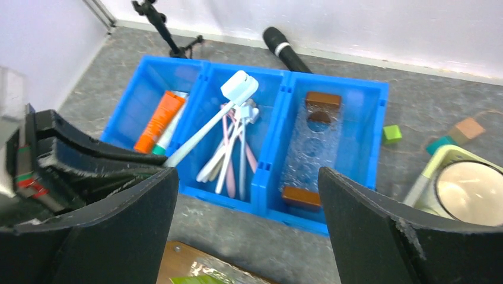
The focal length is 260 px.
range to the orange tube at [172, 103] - 55.2 cm
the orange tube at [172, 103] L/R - Left
